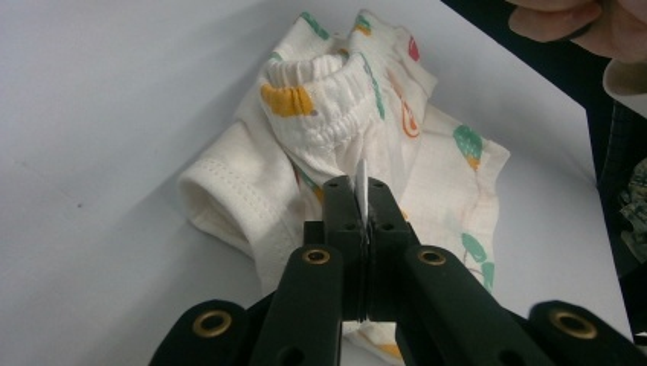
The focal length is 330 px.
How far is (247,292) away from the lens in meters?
0.11

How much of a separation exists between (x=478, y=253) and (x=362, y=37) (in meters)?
0.12

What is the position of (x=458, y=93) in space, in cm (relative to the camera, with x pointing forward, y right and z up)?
(25.8, 10.6, 7.0)

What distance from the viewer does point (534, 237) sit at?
0.663 feet

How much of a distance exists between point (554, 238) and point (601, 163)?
0.16 m

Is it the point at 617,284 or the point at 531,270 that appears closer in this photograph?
the point at 531,270

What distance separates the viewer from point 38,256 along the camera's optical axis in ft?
0.30

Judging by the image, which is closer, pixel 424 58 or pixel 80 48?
pixel 80 48

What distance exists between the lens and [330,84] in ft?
0.33

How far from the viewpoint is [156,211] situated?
0.11 metres

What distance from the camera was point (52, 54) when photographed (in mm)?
127

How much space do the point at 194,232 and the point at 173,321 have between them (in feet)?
0.09

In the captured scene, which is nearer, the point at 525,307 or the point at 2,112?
the point at 2,112

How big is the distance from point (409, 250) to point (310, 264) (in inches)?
0.85

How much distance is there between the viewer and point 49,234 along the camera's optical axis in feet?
0.31

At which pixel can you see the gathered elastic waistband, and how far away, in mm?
(325, 107), 99 mm

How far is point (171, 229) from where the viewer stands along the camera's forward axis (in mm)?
111

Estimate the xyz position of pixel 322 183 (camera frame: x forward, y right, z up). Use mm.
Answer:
(100, 0, 0)
